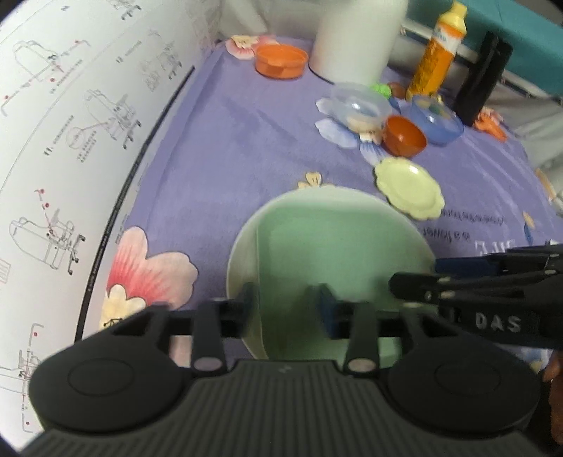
How far into the scene is the surface at (192, 51), counting from the camera in mm?
=> 343 mm
How far into the scene is the surface at (122, 193), counting from the camera in mm?
=> 254 mm
How far into the scene is the surface at (411, 178), counting from the camera in mm?
=> 297 mm
How far into the scene is the surface at (419, 333), counting from the camera in mm?
=> 70 mm
How far into the scene is the surface at (429, 242), counting from the camera in mm?
=> 249 mm
How far into the scene is the surface at (482, 155), counting from the camera in mm?
=> 385 mm
what is distance between the surface at (122, 193) and the surface at (429, 242)
(in mm)
=> 343 mm
